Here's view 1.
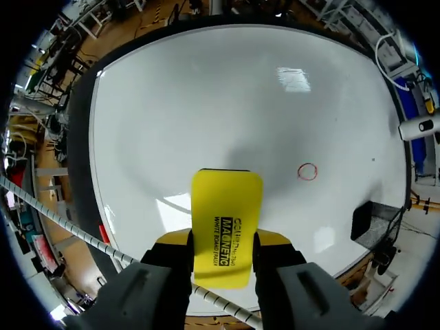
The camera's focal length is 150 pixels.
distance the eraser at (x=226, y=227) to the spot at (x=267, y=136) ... 14.0 centimetres.
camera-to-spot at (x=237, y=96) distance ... 18.6 centimetres.
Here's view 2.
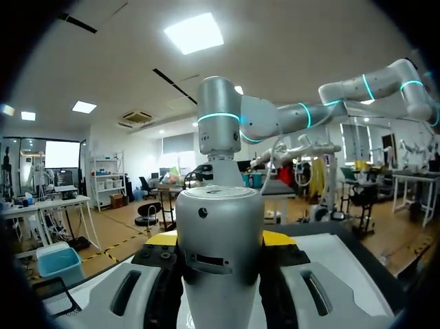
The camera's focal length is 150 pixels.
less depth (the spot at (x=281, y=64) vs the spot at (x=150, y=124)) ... The spot at (x=281, y=64).
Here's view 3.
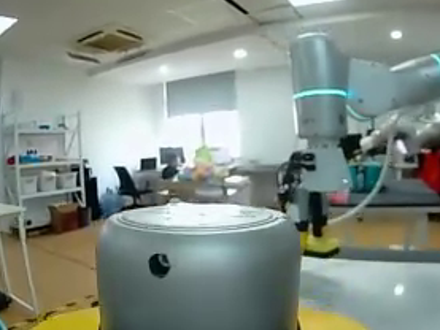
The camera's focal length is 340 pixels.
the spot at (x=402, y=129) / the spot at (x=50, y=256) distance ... 335.0 centimetres.
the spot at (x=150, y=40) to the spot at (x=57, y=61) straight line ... 164.2 centimetres.
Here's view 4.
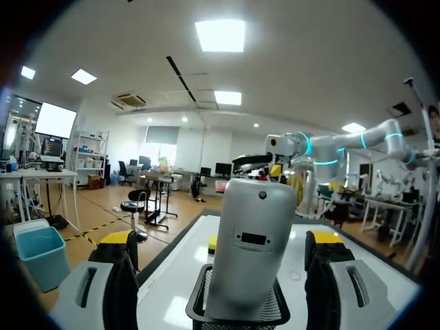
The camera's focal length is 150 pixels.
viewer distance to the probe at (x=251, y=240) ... 7.2 centimetres.
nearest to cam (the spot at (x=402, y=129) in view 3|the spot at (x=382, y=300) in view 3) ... The spot at (x=382, y=300) in view 3.
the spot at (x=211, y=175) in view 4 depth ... 466.8 centimetres.
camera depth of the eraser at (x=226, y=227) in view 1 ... 8.7 centimetres.
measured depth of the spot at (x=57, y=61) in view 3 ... 474.4 centimetres.
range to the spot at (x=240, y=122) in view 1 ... 18.6 centimetres.
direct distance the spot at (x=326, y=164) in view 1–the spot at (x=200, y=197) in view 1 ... 20.1 centimetres.
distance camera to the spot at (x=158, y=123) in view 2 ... 413.2 centimetres.
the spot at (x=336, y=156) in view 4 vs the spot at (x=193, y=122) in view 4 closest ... The spot at (x=336, y=156) in view 4.
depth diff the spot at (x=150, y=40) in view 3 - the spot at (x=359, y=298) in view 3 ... 390.0 centimetres.
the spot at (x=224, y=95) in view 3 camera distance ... 564.1 centimetres.
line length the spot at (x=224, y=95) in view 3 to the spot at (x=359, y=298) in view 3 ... 532.6 centimetres.
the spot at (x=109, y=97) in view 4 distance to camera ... 274.9 centimetres.
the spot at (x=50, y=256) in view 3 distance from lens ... 312.9 centimetres.
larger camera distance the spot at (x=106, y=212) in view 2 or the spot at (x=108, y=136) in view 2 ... The spot at (x=108, y=136) in view 2.
